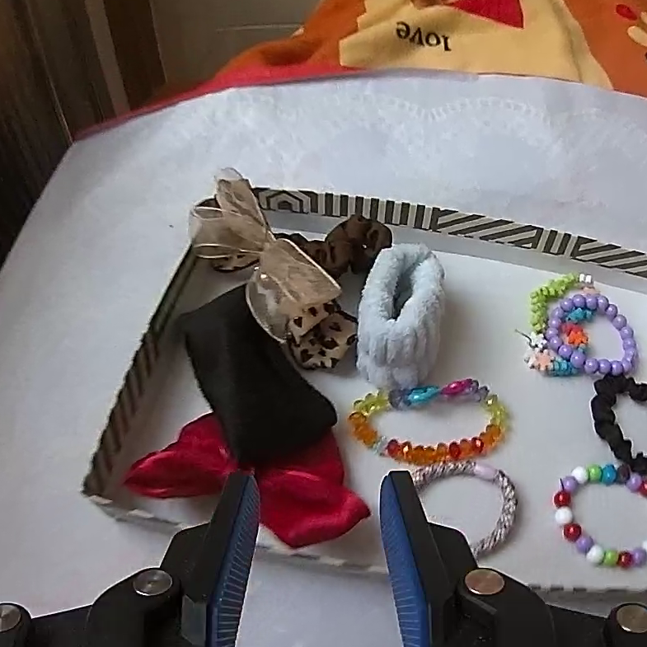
Operator: Scanning the image from right to left, is the black fabric scrunchie at (611, 385) passed before the pale blue fluffy scrunchie at (400, 311)?
Robot: yes
Operator: Moving from the black fabric scrunchie at (611, 385) to the pale blue fluffy scrunchie at (400, 311), does the horizontal pixel coordinate increase?
Robot: no
Operator: In standard image coordinates, where y grows downward, which of the red bow at (309, 504) or the black fabric scrunchie at (611, 385) has the larger y value?
Robot: the red bow
